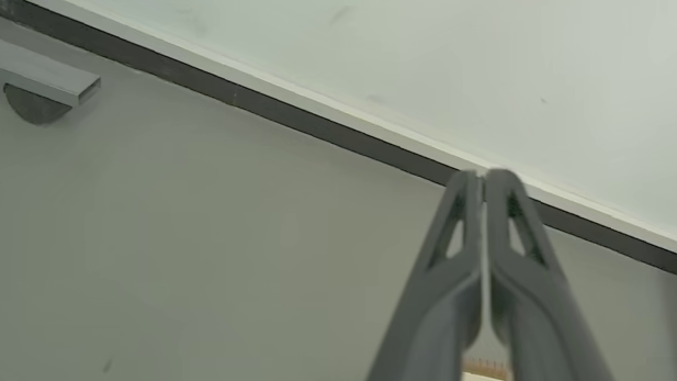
Prompt: Estimate, in the real 3D scene, the distance from the spot at pixel (494, 7) to the spot at pixel (591, 209).
(A) 67.0 cm
(B) 34.6 cm
Response: (B)

Prompt: Range to the spot at pixel (64, 260)?
(A) 88.3 cm
(B) 61.4 cm
(C) 29.7 cm
(D) 42.7 cm
Response: (B)

Prompt: how far is it the spot at pixel (213, 355) to the spot at pixel (142, 300)
(A) 4.2 cm
(B) 6.2 cm
(C) 9.3 cm
Response: (C)

Prompt: What depth does the camera see the spot at pixel (155, 283) at?
(A) 61.6 cm
(B) 38.0 cm
Response: (A)

Prompt: Which of the spot at pixel (190, 114) and the spot at pixel (494, 7) is the camera farther from?
(A) the spot at pixel (494, 7)
(B) the spot at pixel (190, 114)
Response: (B)

Prompt: Out of the spot at pixel (591, 209) and the spot at pixel (213, 355), which is closer in?
(A) the spot at pixel (591, 209)
(B) the spot at pixel (213, 355)
Response: (B)

Prompt: How far does the spot at pixel (142, 300) lie from the point of view of this shot?
(A) 41.1 cm
(B) 28.0 cm
(C) 19.1 cm
(D) 60.2 cm
Response: (D)

